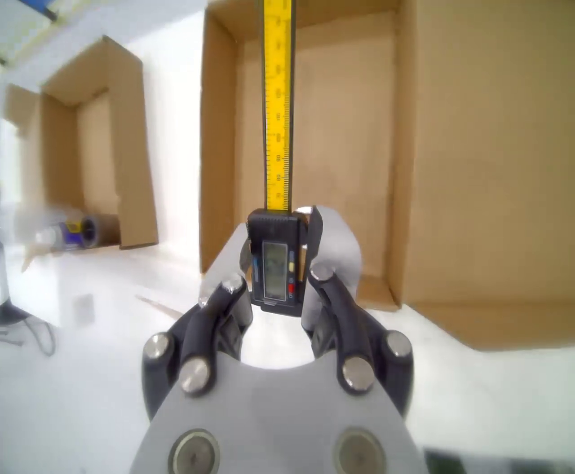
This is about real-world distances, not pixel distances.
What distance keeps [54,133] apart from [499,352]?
2.444 feet

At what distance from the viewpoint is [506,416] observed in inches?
8.23

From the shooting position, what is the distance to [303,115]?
26.5 centimetres

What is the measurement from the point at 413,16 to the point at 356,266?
0.728ft

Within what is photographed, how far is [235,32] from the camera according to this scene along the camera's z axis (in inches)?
10.29

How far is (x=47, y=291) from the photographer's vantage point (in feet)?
1.709

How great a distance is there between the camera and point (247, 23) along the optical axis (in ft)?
0.821

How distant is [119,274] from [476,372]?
1.848 feet

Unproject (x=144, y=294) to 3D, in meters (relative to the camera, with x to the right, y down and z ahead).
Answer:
(-0.252, 0.117, 0.386)

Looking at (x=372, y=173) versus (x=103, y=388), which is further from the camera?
(x=103, y=388)

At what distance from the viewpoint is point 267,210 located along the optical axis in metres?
0.120

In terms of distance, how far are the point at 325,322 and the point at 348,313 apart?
0.010 metres

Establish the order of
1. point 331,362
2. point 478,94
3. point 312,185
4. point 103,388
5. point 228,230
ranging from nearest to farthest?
1. point 331,362
2. point 478,94
3. point 312,185
4. point 228,230
5. point 103,388

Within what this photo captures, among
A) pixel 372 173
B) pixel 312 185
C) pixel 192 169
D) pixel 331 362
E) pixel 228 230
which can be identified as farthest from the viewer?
pixel 192 169

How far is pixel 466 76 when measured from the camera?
16.3 centimetres

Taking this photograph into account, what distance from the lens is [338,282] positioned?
0.083 metres

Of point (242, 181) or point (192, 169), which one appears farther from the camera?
point (192, 169)

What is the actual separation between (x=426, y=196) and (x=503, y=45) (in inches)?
5.86

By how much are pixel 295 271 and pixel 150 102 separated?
402 mm

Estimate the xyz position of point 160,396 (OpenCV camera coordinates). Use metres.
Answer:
(-0.036, 0.048, 0.060)

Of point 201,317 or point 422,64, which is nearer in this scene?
point 201,317

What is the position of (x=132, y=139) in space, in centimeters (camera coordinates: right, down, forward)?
(-23.6, -14.1, 32.9)

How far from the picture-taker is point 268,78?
9.8 centimetres
